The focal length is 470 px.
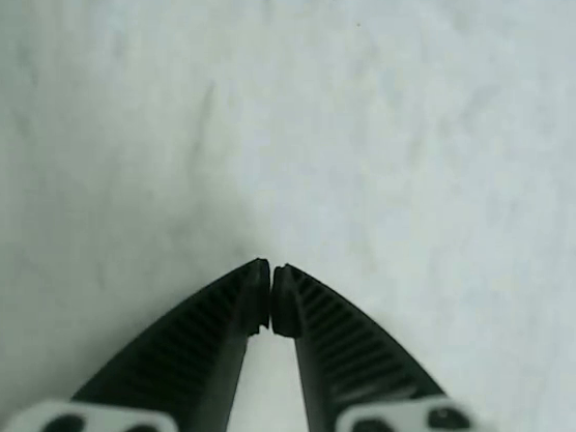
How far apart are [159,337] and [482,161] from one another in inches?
4.94

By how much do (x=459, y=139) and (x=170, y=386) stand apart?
0.422ft

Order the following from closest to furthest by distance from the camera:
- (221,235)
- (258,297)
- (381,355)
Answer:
(381,355)
(258,297)
(221,235)

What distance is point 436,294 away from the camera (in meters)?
0.16

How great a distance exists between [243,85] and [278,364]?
9.5 cm

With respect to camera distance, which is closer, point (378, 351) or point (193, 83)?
point (378, 351)

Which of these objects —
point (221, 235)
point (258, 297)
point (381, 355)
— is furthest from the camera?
point (221, 235)

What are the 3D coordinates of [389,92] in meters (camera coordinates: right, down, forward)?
(0.036, -0.044, 0.167)

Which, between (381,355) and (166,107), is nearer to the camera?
(381,355)

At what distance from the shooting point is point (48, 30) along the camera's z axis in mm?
156

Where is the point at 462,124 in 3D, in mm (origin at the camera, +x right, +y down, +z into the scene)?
(63, -33, 168)

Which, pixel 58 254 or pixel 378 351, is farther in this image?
pixel 58 254

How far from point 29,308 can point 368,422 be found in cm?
11.6

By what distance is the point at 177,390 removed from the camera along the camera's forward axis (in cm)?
9.0

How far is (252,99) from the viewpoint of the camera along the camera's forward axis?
6.37 inches

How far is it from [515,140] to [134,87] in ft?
0.45

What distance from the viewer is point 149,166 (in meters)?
0.16

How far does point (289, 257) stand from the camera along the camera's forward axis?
0.16 metres

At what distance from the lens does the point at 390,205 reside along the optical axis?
0.16 metres

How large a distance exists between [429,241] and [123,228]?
103 mm

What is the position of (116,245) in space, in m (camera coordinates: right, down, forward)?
(-0.055, 0.009, 0.152)

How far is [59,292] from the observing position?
14.8 cm

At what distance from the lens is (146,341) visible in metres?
0.10
